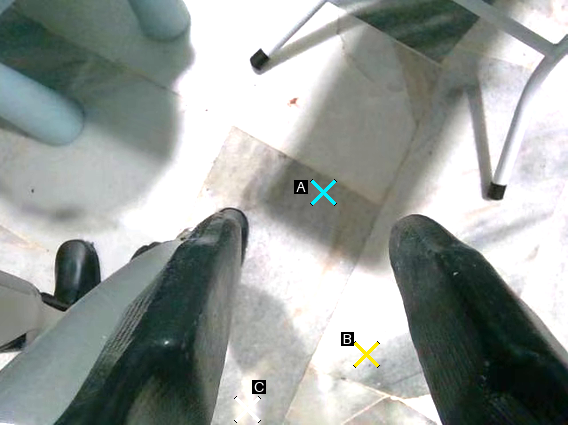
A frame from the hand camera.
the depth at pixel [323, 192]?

65.7 cm

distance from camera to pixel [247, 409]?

63.9 cm

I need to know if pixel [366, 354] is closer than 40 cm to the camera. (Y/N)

N

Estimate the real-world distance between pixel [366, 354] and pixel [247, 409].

23.7 cm

